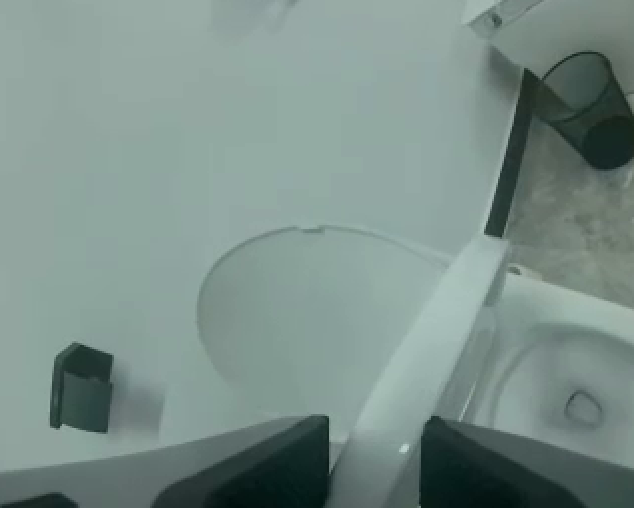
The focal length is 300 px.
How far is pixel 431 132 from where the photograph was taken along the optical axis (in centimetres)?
83.4

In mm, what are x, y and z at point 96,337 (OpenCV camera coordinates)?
(-518, 184, 636)

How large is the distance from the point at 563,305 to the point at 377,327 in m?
0.28

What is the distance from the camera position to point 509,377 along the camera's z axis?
1.205ft

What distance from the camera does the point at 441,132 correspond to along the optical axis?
844mm

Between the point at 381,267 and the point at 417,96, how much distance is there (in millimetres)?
637

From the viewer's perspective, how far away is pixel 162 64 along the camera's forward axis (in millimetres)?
647

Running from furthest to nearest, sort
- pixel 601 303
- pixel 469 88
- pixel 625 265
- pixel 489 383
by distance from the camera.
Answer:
pixel 469 88 > pixel 625 265 > pixel 489 383 > pixel 601 303

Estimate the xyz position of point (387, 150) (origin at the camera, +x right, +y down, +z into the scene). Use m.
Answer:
(0.189, -0.289, 0.800)

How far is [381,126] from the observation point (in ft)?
2.60

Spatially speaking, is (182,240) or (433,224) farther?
(433,224)

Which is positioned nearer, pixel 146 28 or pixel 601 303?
pixel 601 303

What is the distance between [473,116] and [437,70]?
193mm

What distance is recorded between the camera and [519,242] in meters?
0.85

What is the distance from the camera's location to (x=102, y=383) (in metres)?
0.56

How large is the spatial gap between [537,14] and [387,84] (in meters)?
0.45

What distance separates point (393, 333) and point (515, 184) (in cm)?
83.5

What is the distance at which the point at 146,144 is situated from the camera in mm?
652

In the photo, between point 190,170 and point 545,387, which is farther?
point 190,170

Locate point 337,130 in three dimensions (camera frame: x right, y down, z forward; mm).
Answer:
(47, -322, 762)

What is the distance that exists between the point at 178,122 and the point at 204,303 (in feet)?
1.50

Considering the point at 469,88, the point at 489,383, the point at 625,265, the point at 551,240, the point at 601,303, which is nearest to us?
the point at 601,303

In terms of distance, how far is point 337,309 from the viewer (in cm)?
46.4
